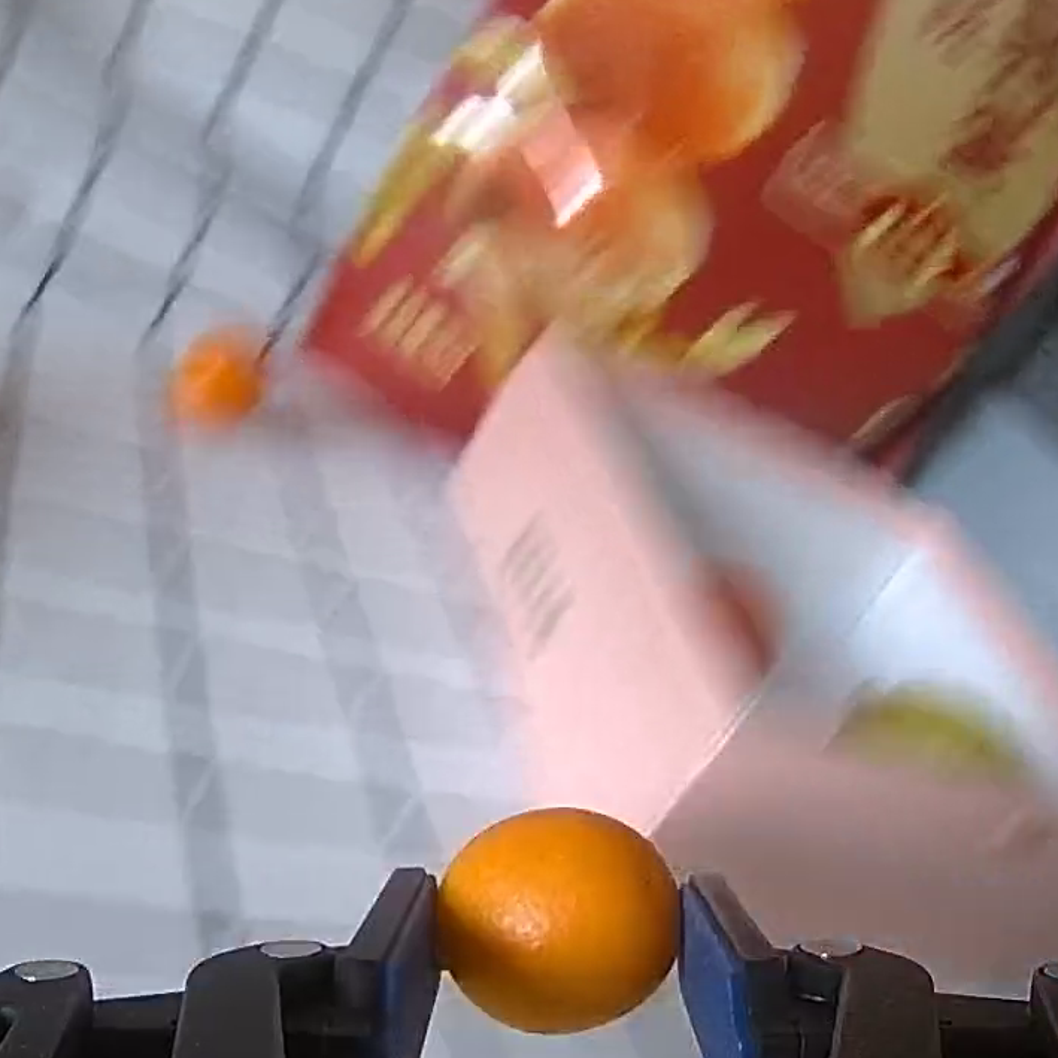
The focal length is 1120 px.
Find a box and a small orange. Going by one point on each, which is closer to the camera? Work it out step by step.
Box: at (608, 490), depth ≈ 29.5 cm
Small orange: at (558, 908), depth ≈ 13.6 cm
Compare the depths: 13.6 < 29.5
Closer to the camera: small orange
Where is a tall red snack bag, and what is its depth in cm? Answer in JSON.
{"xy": [831, 32], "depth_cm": 34.8}
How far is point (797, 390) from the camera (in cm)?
41.9
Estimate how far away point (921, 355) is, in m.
0.423
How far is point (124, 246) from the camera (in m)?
0.358
